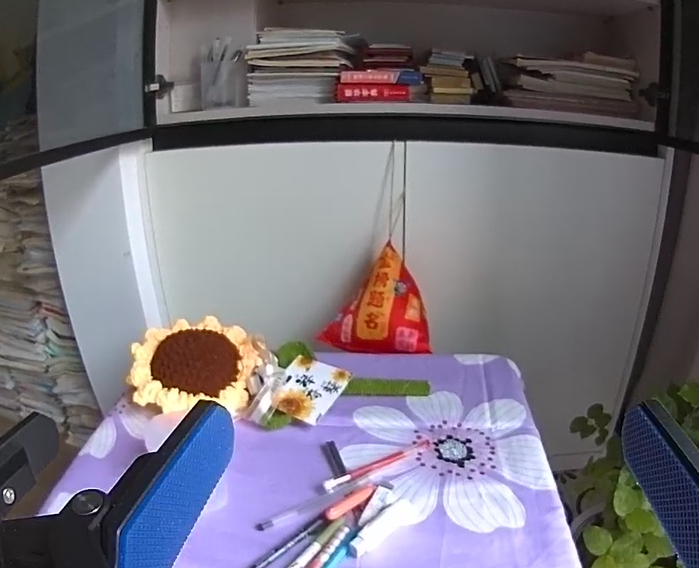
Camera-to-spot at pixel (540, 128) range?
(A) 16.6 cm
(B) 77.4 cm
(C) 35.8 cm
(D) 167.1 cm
(B)
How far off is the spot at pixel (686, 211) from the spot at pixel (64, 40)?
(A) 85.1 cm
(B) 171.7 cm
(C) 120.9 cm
(C)
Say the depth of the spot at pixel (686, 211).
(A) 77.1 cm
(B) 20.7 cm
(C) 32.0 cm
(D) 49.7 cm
(A)
